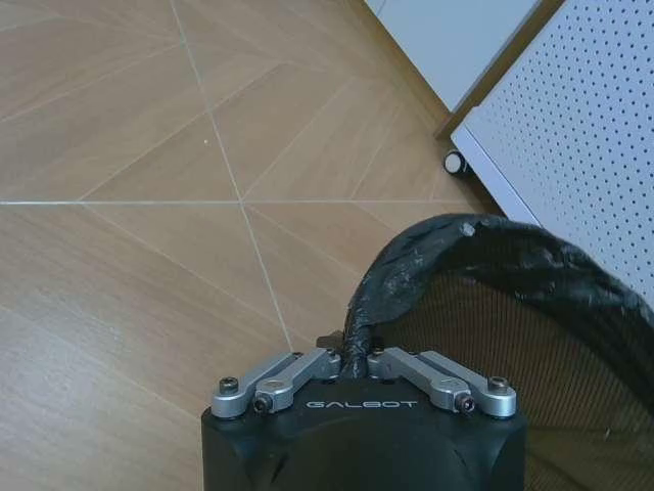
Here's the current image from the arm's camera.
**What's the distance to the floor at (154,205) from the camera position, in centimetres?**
about 51.3 cm

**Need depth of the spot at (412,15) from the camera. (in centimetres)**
about 97.3 cm

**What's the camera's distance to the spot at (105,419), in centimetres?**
about 35.9 cm

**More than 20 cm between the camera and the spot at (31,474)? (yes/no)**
yes

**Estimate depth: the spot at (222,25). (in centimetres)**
about 84.2 cm

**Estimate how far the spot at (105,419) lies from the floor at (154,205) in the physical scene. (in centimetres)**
about 26.2 cm

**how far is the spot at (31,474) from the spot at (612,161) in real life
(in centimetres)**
about 81.3 cm

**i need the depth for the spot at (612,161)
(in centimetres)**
about 62.5 cm

